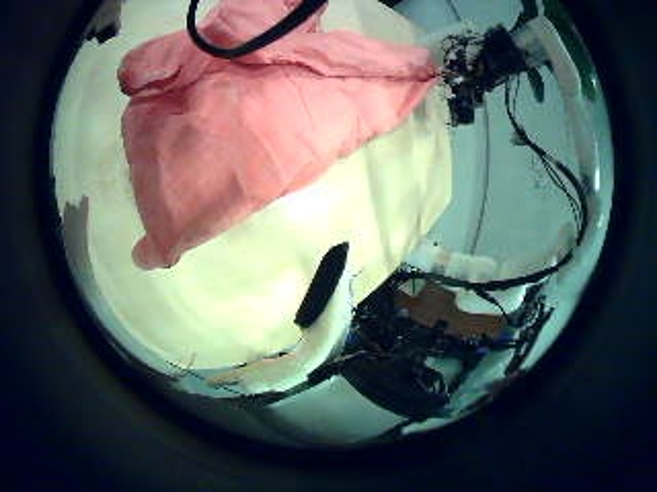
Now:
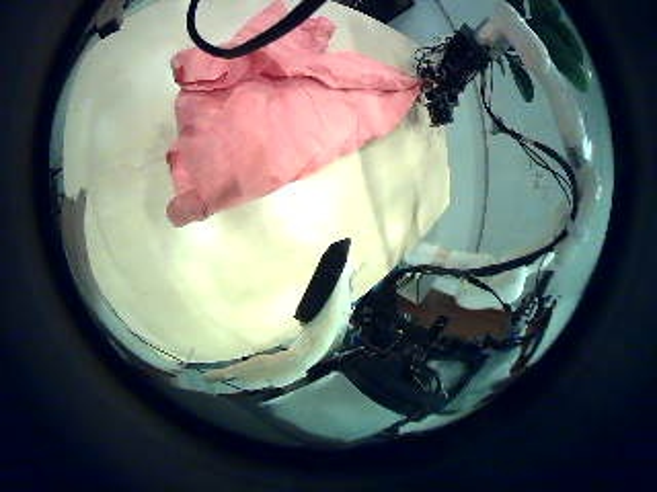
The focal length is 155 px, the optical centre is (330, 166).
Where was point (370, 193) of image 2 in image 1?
[371, 198]
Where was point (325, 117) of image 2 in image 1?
[317, 114]
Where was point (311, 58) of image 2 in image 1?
[298, 39]
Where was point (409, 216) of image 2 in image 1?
[411, 217]
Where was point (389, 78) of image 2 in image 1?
[396, 64]
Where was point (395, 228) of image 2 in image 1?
[396, 230]
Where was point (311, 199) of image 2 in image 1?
[302, 212]
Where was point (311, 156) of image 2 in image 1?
[300, 166]
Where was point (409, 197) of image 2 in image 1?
[411, 198]
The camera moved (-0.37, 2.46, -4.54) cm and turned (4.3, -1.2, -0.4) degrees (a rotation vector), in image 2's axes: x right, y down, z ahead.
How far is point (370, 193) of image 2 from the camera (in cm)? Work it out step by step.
Match in image 1: (371, 198)
Lens distortion: small
Without the rotation = (371, 198) rotated by (-4.3, 1.2, 0.4) degrees = (375, 211)
Disparity in y = 211 − 193 = 18 px
Pixels from centre = 211 − 166 = 45 px
Depth = (focal length × move down − pixels from centre × move ahead) / disparity = (155 × 2.46 − 45 × (-4.54)) / 18 = (381.3 − (-204.3)) / 18 = 585.6 / 18 = 32.5 cm
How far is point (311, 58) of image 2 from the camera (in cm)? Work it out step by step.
Match in image 1: (298, 39)
Lens distortion: too large to triangulate
Depth ≈ 21.7 cm
